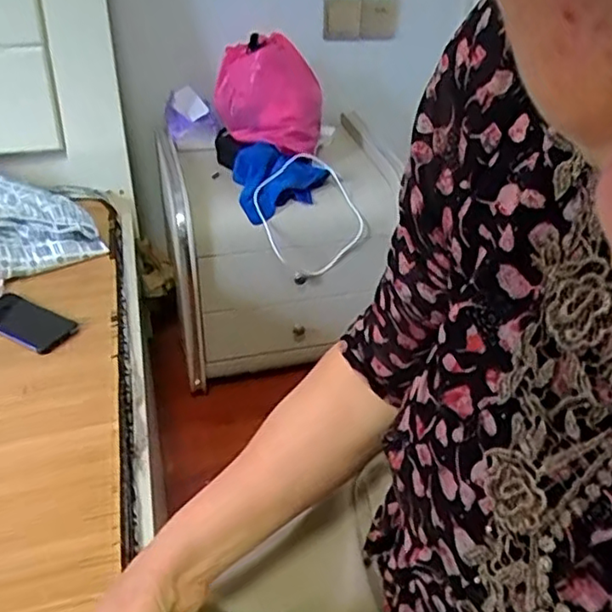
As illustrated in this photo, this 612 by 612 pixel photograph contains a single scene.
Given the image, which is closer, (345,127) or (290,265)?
(290,265)

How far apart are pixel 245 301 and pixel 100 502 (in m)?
0.605

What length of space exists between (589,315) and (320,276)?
1035 millimetres

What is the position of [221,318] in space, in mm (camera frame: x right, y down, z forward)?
(-163, 24, 1247)

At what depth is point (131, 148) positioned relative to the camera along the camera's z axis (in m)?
1.338

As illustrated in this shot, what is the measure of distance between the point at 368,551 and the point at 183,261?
78.0 cm

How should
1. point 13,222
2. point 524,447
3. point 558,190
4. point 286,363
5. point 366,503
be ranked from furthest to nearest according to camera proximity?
point 286,363
point 13,222
point 366,503
point 524,447
point 558,190

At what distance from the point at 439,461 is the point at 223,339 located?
0.976 meters

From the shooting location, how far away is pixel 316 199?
4.077 feet

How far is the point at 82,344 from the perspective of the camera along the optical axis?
923 mm

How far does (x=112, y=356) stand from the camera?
911mm

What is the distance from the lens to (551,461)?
0.876ft

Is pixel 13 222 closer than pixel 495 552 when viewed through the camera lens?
No

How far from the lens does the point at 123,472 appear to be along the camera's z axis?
74.2 centimetres

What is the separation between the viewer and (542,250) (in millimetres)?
263

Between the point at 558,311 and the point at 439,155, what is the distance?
0.103 metres

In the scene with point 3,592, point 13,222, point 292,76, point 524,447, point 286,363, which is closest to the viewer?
point 524,447

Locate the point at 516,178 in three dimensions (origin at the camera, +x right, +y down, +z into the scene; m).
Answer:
(0.091, -0.055, 0.279)

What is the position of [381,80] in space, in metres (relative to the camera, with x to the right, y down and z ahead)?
(0.180, -0.540, 1.546)

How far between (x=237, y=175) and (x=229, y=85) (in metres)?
0.176

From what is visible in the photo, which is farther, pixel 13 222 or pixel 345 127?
pixel 345 127

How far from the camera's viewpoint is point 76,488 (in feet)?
2.372

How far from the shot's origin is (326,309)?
1.308m
